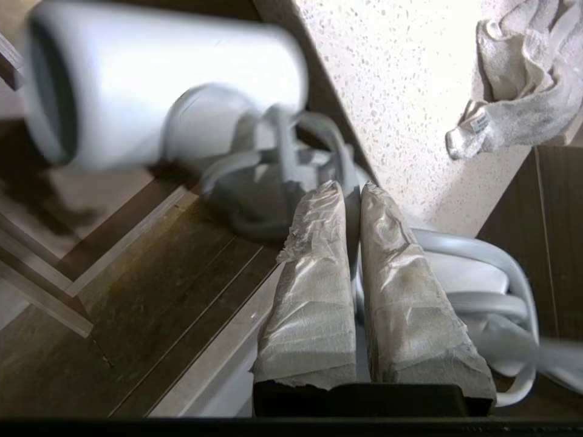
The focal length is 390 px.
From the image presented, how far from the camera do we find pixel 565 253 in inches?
24.02

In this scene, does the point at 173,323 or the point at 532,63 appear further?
the point at 173,323

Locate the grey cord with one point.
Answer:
(492, 255)

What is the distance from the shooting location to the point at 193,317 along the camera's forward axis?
2.109ft

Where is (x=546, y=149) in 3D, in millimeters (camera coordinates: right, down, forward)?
(351, -96, 509)

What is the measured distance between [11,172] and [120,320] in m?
0.319

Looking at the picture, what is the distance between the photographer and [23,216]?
2.398ft

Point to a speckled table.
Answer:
(413, 91)

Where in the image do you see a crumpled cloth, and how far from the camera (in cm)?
(528, 79), 37.7 cm

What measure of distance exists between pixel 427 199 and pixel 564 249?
1.276 ft

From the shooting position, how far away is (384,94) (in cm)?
31.7

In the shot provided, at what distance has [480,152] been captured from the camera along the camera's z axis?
0.410 metres

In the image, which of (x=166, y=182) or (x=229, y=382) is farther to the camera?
(x=166, y=182)

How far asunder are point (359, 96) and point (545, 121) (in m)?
0.233

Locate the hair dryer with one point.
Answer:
(164, 85)

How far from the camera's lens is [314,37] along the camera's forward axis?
26.4 cm

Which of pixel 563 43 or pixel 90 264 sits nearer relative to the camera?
pixel 563 43

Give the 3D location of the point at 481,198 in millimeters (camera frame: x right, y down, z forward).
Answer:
(230, -24, 456)

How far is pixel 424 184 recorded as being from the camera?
0.377m

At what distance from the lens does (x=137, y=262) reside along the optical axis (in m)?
0.838

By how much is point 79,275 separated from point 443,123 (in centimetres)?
65.3
